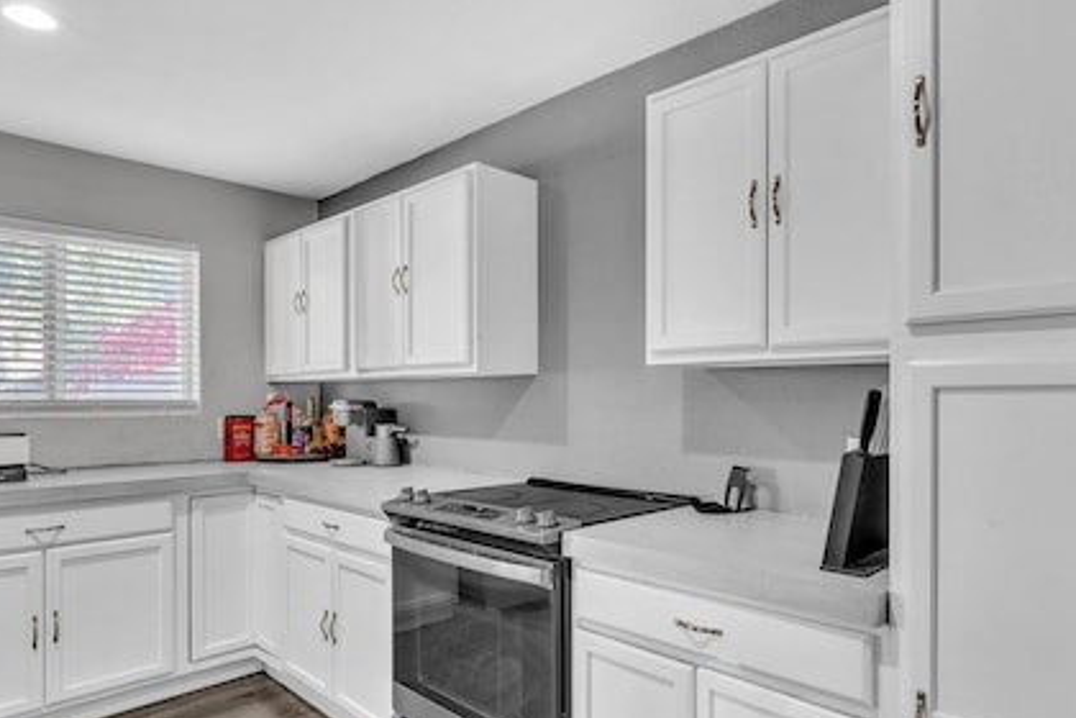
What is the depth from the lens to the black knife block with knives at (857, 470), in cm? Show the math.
Opposite edges: (881, 389), (849, 575)
Real span across the view ≈ 38.5 cm
Span in pixels = √((881 - 849)² + (575 - 389)²) = 189 px
Focal length ≈ 750 px
Distance = focal length · real span / span in pixels = 750 · 38.5 / 189 = 152.8 cm
